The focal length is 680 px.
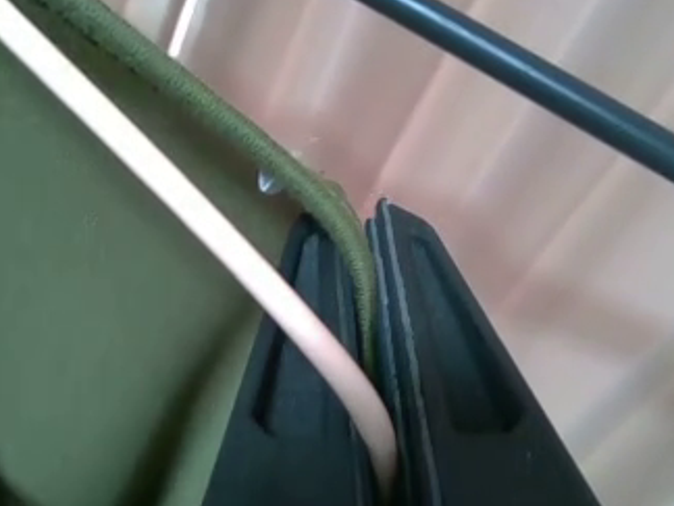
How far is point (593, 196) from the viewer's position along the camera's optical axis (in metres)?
0.584

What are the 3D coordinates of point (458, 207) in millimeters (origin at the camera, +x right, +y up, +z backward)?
(114, 42, -638)

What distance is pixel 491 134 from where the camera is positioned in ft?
1.953

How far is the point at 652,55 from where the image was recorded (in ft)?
1.697

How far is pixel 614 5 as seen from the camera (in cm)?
51.0

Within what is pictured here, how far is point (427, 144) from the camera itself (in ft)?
2.043

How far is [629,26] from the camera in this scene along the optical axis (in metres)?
0.513

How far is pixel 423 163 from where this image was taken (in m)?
0.632

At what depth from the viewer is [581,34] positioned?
1.736 ft

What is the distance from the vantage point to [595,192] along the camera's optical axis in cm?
58.2
